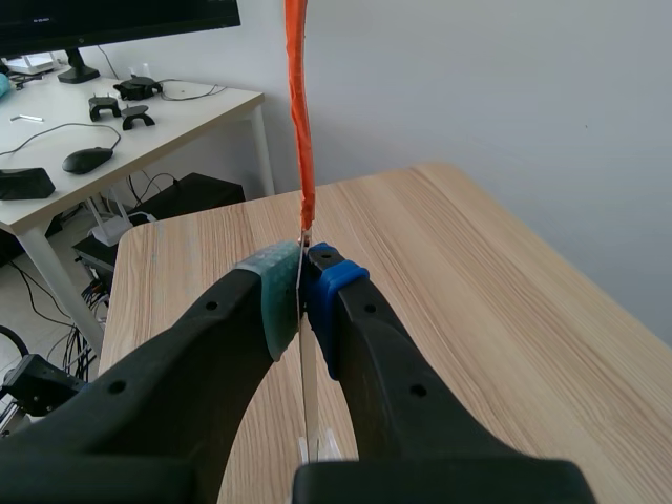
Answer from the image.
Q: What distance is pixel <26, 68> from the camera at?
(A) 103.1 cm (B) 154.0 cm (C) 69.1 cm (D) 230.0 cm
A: (B)
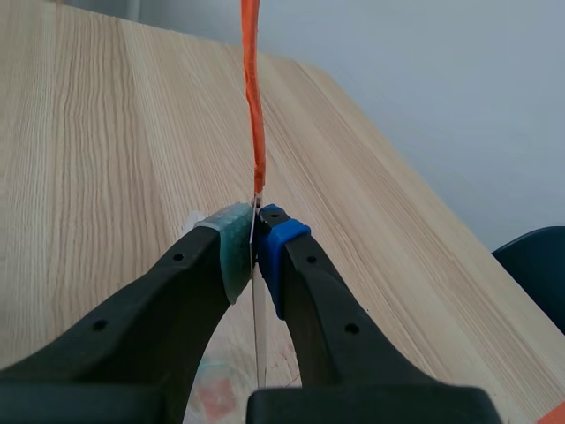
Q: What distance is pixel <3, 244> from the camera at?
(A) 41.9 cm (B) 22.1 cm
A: (B)
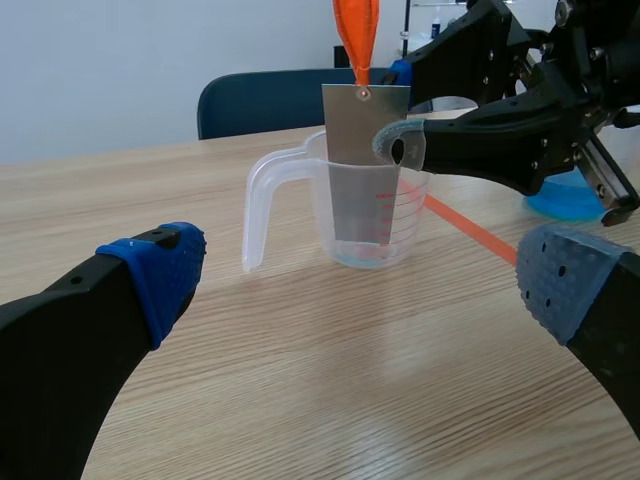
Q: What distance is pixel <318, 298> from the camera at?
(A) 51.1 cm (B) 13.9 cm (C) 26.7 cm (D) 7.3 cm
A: (C)
